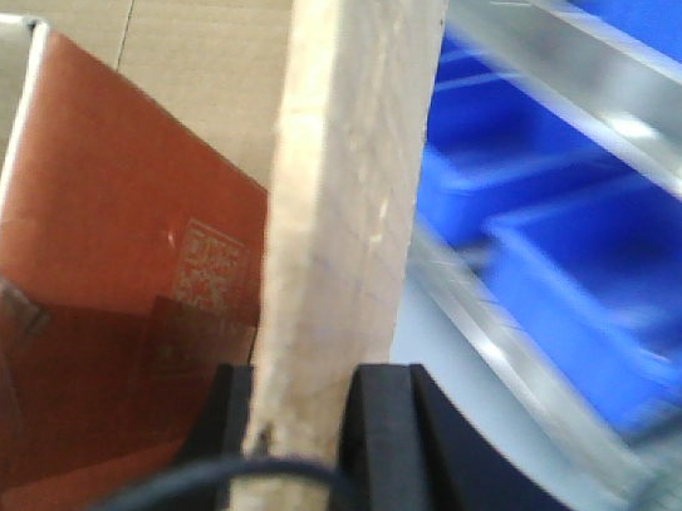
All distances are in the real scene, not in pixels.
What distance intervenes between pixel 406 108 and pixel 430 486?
92mm

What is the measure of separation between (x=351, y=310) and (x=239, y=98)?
0.701 feet

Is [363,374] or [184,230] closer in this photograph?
[363,374]

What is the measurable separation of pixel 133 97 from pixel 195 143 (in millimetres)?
43

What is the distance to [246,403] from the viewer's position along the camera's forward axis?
0.316ft

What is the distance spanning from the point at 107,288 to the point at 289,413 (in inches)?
3.92

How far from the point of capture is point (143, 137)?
0.566ft

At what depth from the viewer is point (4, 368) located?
133 mm

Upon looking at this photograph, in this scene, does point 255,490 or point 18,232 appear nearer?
point 255,490

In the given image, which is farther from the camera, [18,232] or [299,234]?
[18,232]

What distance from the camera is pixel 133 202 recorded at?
172 mm

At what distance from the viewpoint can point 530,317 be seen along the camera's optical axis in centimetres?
105.7

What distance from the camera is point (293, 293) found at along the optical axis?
0.080 m

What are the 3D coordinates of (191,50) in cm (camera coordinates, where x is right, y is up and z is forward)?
(-7.5, 10.3, 30.7)

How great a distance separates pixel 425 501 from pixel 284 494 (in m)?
0.018

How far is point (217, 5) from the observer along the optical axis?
31.9 cm

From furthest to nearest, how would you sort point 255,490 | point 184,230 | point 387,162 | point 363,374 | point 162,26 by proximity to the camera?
point 162,26 → point 184,230 → point 387,162 → point 363,374 → point 255,490

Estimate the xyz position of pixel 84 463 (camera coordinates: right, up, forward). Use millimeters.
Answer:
(-73, -59, 177)

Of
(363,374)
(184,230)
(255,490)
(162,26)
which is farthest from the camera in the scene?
(162,26)

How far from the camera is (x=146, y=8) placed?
1.041 feet

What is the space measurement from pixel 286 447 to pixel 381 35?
0.236 feet

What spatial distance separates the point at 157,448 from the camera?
22.5cm

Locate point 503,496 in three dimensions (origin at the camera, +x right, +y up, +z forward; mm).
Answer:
(19, -28, 75)
